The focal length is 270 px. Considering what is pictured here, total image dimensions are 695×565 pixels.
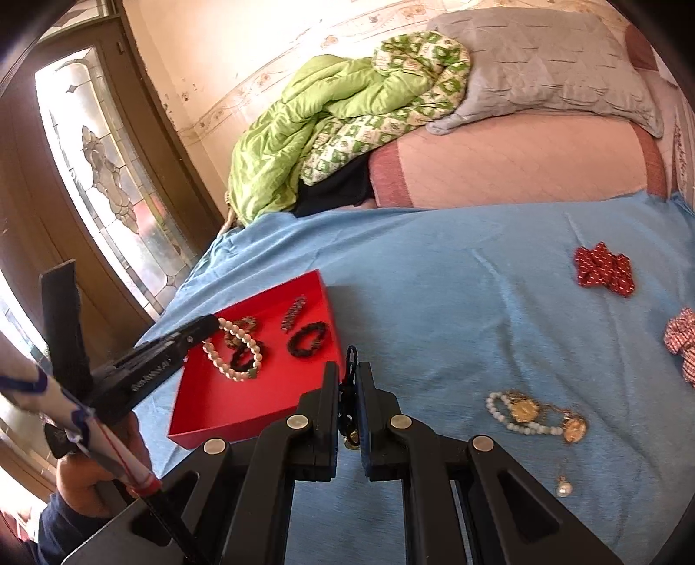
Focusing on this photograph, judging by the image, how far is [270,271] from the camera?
0.533 meters

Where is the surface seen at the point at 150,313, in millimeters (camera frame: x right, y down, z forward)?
(-800, 55, 900)

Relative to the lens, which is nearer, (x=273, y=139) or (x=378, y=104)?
(x=378, y=104)

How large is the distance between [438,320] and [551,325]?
0.446 feet

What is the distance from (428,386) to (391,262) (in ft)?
0.769

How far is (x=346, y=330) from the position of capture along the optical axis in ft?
1.125

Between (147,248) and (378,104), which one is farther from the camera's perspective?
(147,248)

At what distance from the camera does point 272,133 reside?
62.2 centimetres

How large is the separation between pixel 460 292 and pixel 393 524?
10.64 inches

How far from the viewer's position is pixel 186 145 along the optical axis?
953mm

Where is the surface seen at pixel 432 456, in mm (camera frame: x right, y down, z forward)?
(25, 43, 62)

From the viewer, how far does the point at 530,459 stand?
0.465 ft

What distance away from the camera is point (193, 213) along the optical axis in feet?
3.464

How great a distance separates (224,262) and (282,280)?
0.238m

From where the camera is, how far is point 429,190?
0.537 meters

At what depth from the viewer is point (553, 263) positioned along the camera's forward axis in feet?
0.917

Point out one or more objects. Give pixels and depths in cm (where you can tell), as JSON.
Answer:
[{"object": "pearl bracelet", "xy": [235, 354]}, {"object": "glazed door", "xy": [100, 174]}, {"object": "black bracelet", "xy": [309, 339]}, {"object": "red tray", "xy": [204, 417], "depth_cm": 29.3}, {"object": "loose pearl", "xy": [564, 489]}]

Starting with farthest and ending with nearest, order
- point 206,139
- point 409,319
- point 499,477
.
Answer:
1. point 206,139
2. point 409,319
3. point 499,477
